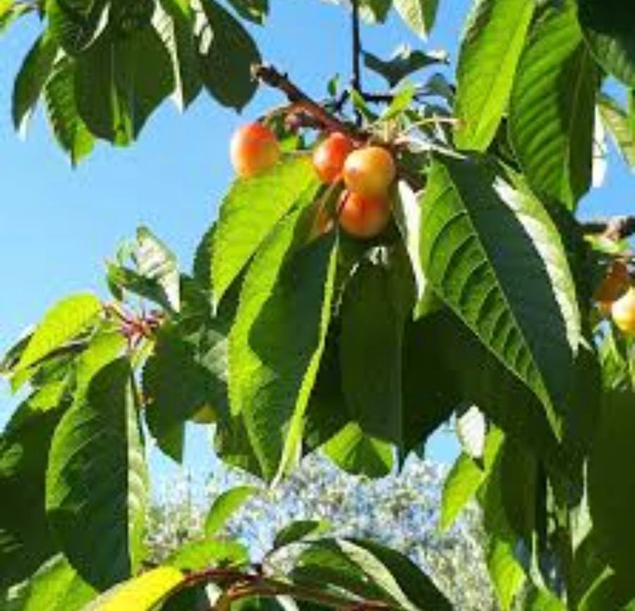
Q1. How far is the green leaf located at (502,275) from me, looking through this camera? I need it in centimeters.
A1. 78.8 cm

Q2. Could you tell me the width of the ripening cherry located at (253,150)? I need it in centimeters.
A2. 1.9 cm

Q3. i need the depth for the ripening cherry located at (253,150)
I need it in centimeters.
A3. 90.7 cm

Q4. What is the longest dimension of the cluster of cherries located at (330,169)? I need it in centimeters.
A4. 6.2 cm

Q5. Kindly provide the distance between the cluster of cherries located at (330,169) and the ripening cherry located at (253,150). I need it in centimeters.
A5. 4.4 cm

